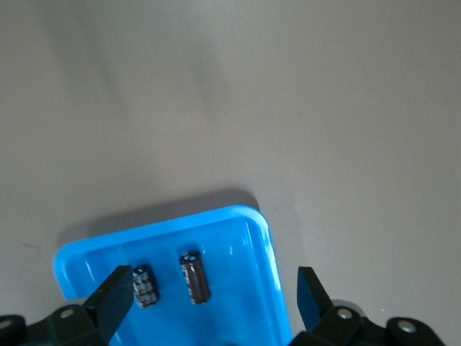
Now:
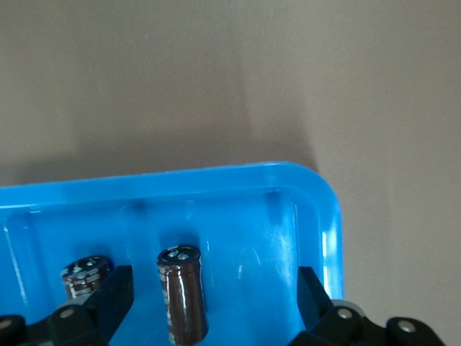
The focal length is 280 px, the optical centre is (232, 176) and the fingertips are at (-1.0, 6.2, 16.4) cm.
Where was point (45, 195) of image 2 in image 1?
[107, 240]
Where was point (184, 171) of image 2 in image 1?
[189, 218]
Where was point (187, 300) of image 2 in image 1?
[197, 280]
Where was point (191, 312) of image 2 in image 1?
[200, 286]
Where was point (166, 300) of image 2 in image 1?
[187, 281]
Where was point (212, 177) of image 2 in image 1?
[203, 218]
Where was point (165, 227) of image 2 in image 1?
[180, 244]
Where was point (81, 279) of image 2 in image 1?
[139, 279]
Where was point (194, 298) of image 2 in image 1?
[202, 279]
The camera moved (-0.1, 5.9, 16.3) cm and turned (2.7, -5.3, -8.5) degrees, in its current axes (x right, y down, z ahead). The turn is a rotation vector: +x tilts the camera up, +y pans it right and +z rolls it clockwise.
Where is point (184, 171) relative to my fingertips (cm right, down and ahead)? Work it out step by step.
Match in image 1: (189, 218)
Lens distortion: small
Without the rotation = (189, 218) rotated by (-2.7, 5.3, 8.5) degrees = (208, 226)
Disparity in y = 226 - 171 = 55 px
Pixels from centre = 226 - 176 = 50 px
Depth = (focal length × move down - pixels from centre × move ahead) / disparity = (280 × 5.9 - 50 × 16.3) / 55 = (1652 - 815) / 55 = 837 / 55 = 15.2 cm
Right of the camera = (x - centre x) × depth / focal length = (184 - 232) × 15.2 / 280 = -2.6 cm
Down from the camera = (y - centre y) × depth / focal length = (171 - 176) × 15.2 / 280 = -0.3 cm
Offset = (right, down, depth) - fingertips = (-2.6, -0.3, 15.2) - (-1.0, 6.2, 16.4) = (-1.6, -6.5, -1.2) cm
Between the fingers? no
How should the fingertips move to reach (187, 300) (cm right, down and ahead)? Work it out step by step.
Match in image 1: (197, 280)
Lens distortion: small
Without the rotation = (197, 280) rotated by (-2.7, 5.3, 8.5) degrees = (207, 290)
Disparity in x = 207 - 187 = 20 px
Pixels from centre = 207 - 232 = -25 px
Depth = (focal length × move right - pixels from centre × move ahead) / disparity = (280 × (-0.1) - (-25) × 16.3) / 20 = (-28 - (-407.5)) / 20 = 379.5 / 20 = 19.0 cm
Right of the camera = (x - centre x) × depth / focal length = (187 - 232) × 19.0 / 280 = -3.1 cm
Down from the camera = (y - centre y) × depth / focal length = (300 - 176) × 19.0 / 280 = 8.4 cm
Offset = (right, down, depth) - fingertips = (-3.1, 8.4, 19.0) - (-1.0, 6.2, 16.4) = (-2.1, 2.2, 2.6) cm
Between the fingers? no
